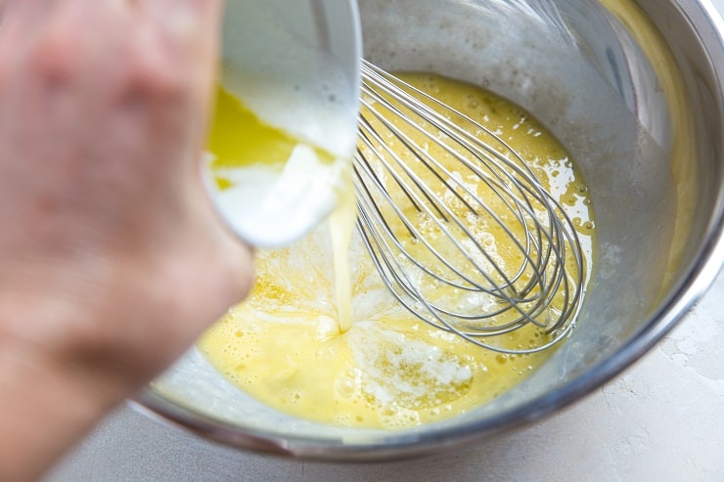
**Pixel column 246, row 155 and the metal whisk: which one is nearer to the camera?**
pixel column 246, row 155

**Assess if pixel column 130, row 176 is at a larger distance from the camera than pixel column 277, row 294. Write 1 for yes and 0 for no.**
0

**What's the distance from my viewpoint to pixel column 675, row 67?**
roughly 38.1 centimetres

